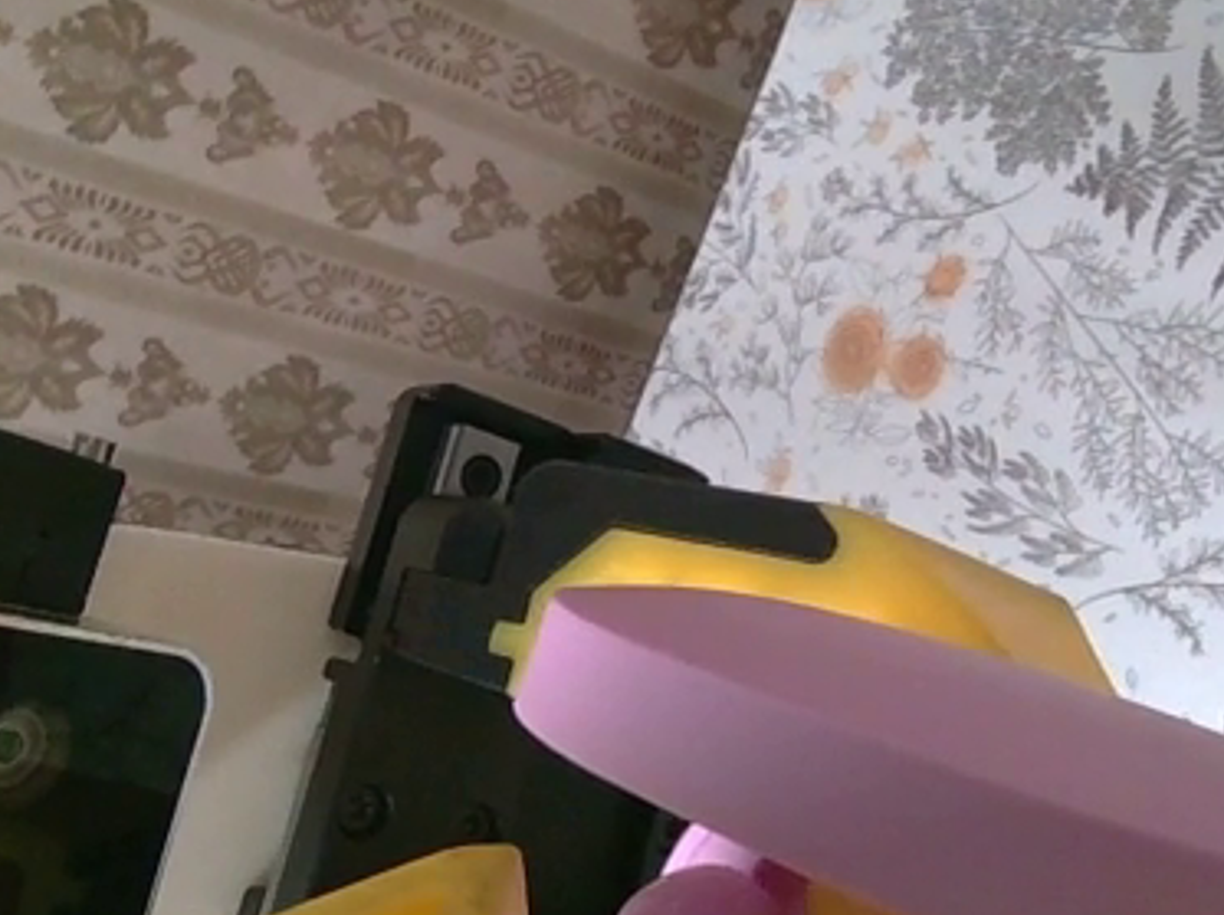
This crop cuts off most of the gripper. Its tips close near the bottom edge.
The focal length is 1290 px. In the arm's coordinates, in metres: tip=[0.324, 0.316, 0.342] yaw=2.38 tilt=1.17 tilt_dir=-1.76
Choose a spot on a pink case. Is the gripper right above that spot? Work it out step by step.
Pink case: at (1160, 870)
Where the gripper would land: (683, 900)
Gap right in the picture ≈ 0.047 m
Gap up in the picture ≈ -0.003 m
Picture right, in the arm's axes = (cos(yaw), sin(yaw)) = (cos(2.38), sin(2.38)) = (-0.724, 0.690)
Picture up, in the arm's axes = (-sin(yaw), cos(yaw)) = (-0.690, -0.724)
Move = gap right · picture right + gap up · picture up = 0.047 · (-0.724, 0.690) + (-0.003) · (-0.690, -0.724) = (-0.032, 0.035) m
Goal = tip + move = (0.324, 0.316) + (-0.032, 0.035) = (0.292, 0.351) m
Distance to move = √((-0.032)² + 0.035²) = 0.047 m
Lined up (within 0.02 m)? 0.047 ≥ 0.02, so no
